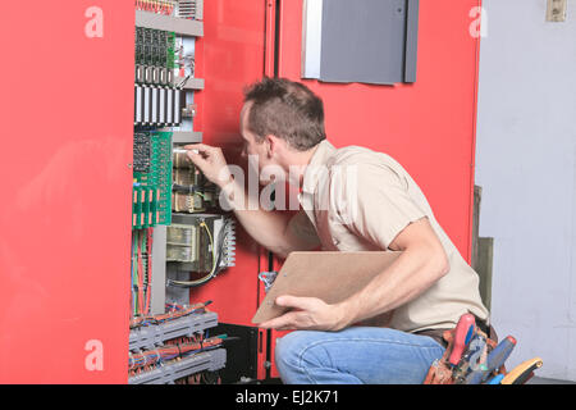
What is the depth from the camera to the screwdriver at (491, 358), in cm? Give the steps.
Edges: (513, 336), (468, 384)
Real size parallel to the image plane ≈ 13.8 cm
Apparent size = √((513 − 468)² + (384 − 336)²) = 66 px
Focal length ≈ 1430 px
Distance = focal length × real size ÷ apparent size = 1430 × 13.8 ÷ 66 = 299.0 cm
